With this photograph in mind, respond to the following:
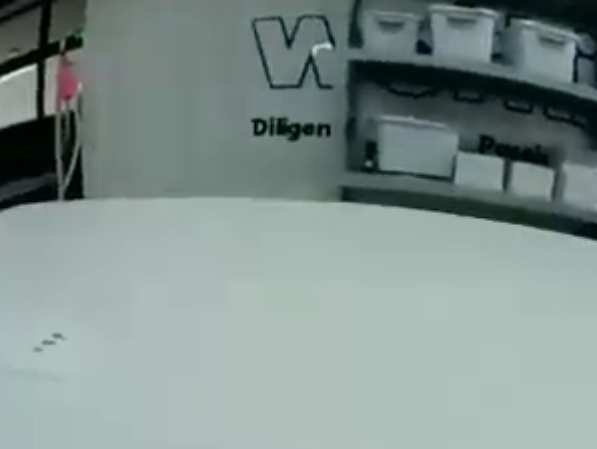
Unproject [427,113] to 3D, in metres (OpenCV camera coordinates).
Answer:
(0.708, -0.657, 2.276)

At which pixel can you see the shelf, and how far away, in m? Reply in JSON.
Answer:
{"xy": [487, 97], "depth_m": 2.184}

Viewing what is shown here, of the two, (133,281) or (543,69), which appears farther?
(543,69)

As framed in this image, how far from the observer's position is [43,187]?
2420 millimetres

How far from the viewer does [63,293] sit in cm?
31.8

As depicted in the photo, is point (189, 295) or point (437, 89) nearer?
point (189, 295)

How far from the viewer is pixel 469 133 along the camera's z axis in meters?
2.25

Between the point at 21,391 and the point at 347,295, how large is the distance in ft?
0.78

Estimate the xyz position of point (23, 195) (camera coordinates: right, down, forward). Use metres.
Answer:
(-1.710, -0.293, 2.274)

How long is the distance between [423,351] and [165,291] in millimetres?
201

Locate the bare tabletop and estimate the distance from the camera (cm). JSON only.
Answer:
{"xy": [307, 355], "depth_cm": 22.6}

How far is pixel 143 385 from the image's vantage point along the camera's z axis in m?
0.19

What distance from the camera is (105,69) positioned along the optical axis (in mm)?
2435

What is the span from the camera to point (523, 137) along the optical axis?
218.1 centimetres

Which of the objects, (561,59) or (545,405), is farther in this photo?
(561,59)

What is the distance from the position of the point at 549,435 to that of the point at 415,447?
0.07 meters

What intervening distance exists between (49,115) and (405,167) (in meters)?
3.02

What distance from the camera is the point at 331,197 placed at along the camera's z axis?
2470 mm

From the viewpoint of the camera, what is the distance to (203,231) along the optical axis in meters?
0.53
